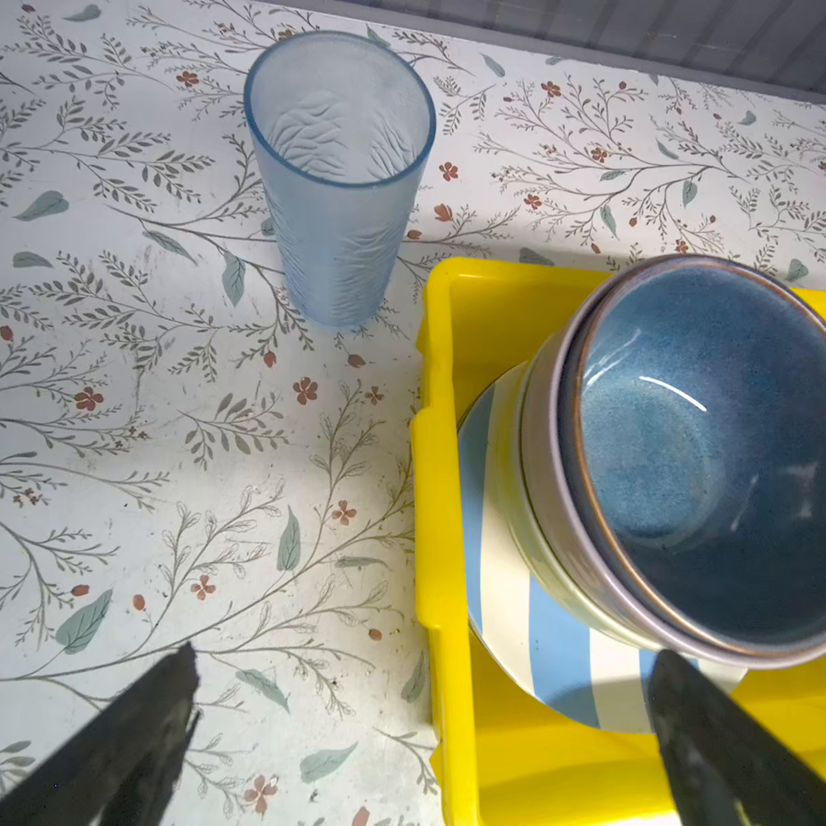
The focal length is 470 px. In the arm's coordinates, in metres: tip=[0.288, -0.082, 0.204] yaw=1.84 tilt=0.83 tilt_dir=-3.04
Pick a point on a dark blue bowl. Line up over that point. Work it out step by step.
Dark blue bowl: at (726, 440)
Going straight down, the gripper lands at: (355, 624)
Offset right in the picture ~ 0.175 m
Offset up in the picture ~ 0.081 m
Picture right, in the arm's axes = (cos(yaw), sin(yaw)) = (cos(1.84), sin(1.84)) = (-0.266, 0.964)
Picture up, in the arm's axes = (-sin(yaw), cos(yaw)) = (-0.964, -0.266)
Move = offset right * picture right + offset up * picture up = 0.175 * (-0.266, 0.964) + 0.081 * (-0.964, -0.266) = (-0.125, 0.147) m
New position = tip + move = (0.288, -0.082) + (-0.125, 0.147) = (0.163, 0.065) m
Length of the move = sqrt((-0.125)**2 + 0.147**2) = 0.193 m
Already lined up (within 0.02 m)? 0.193 >= 0.02, so no
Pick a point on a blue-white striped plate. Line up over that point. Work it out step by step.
Blue-white striped plate: at (584, 672)
Going straight down, the gripper lands at: (355, 624)
Offset right in the picture ~ 0.116 m
Offset up in the picture ~ -0.022 m
Picture right, in the arm's axes = (cos(yaw), sin(yaw)) = (cos(1.84), sin(1.84)) = (-0.266, 0.964)
Picture up, in the arm's axes = (-sin(yaw), cos(yaw)) = (-0.964, -0.266)
Move = offset right * picture right + offset up * picture up = 0.116 * (-0.266, 0.964) + (-0.022) * (-0.964, -0.266) = (-0.010, 0.118) m
New position = tip + move = (0.288, -0.082) + (-0.010, 0.118) = (0.278, 0.036) m
Length of the move = sqrt((-0.010)**2 + 0.118**2) = 0.118 m
Already lined up (within 0.02 m)? 0.118 >= 0.02, so no
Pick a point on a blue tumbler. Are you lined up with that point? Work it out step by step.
Blue tumbler: at (341, 107)
Going straight down, the gripper lands at: (355, 624)
Offset right in the picture ~ -0.023 m
Offset up in the picture ~ 0.239 m
Picture right, in the arm's axes = (cos(yaw), sin(yaw)) = (cos(1.84), sin(1.84)) = (-0.266, 0.964)
Picture up, in the arm's axes = (-sin(yaw), cos(yaw)) = (-0.964, -0.266)
Move = offset right * picture right + offset up * picture up = -0.023 * (-0.266, 0.964) + 0.239 * (-0.964, -0.266) = (-0.224, -0.086) m
New position = tip + move = (0.288, -0.082) + (-0.224, -0.086) = (0.064, -0.168) m
Length of the move = sqrt((-0.224)**2 + (-0.086)**2) = 0.240 m
Lined up (within 0.02 m)? 0.240 >= 0.02, so no
